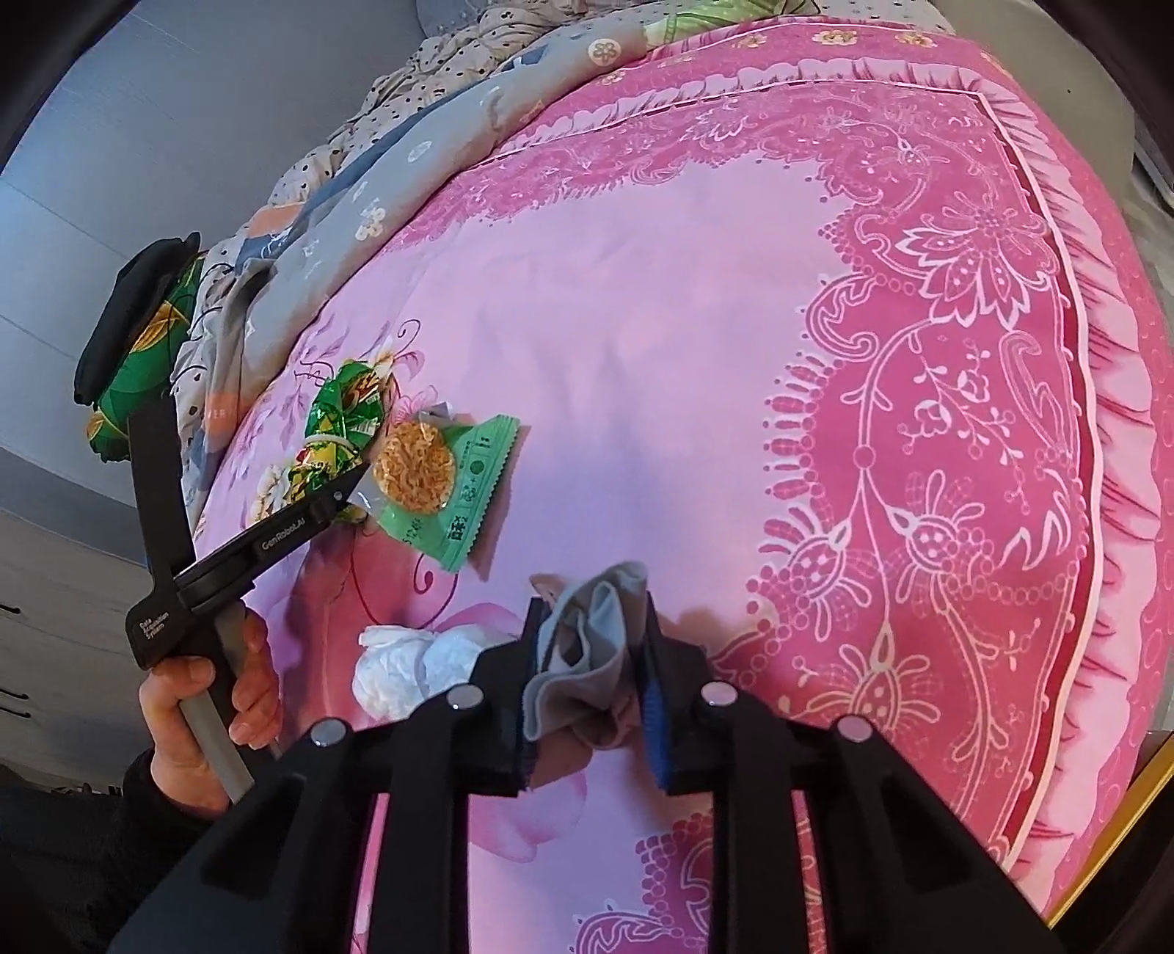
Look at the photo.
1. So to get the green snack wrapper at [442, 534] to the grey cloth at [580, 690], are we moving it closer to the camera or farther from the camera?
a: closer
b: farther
a: closer
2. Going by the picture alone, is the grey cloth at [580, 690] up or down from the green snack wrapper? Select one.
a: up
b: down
b: down
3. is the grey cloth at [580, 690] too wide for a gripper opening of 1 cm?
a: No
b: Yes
b: Yes
